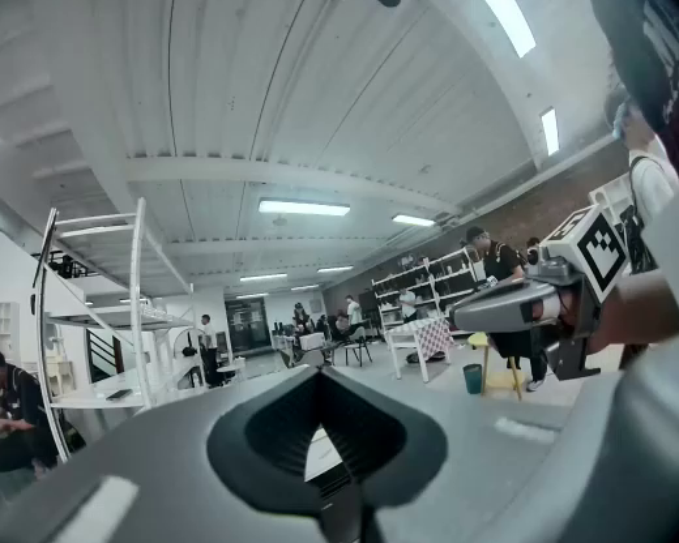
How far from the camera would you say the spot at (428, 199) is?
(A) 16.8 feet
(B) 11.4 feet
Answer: (B)
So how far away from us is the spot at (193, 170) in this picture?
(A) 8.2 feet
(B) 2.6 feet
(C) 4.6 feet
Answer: (C)
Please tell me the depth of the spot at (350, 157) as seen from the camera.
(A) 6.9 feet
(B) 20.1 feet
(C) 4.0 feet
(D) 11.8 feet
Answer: (A)
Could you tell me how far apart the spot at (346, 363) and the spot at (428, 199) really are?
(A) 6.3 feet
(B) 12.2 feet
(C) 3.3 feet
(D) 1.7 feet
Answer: (B)
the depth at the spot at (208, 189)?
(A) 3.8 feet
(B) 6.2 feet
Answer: (B)
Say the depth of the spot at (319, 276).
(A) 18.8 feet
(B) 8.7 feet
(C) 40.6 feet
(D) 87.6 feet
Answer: (A)
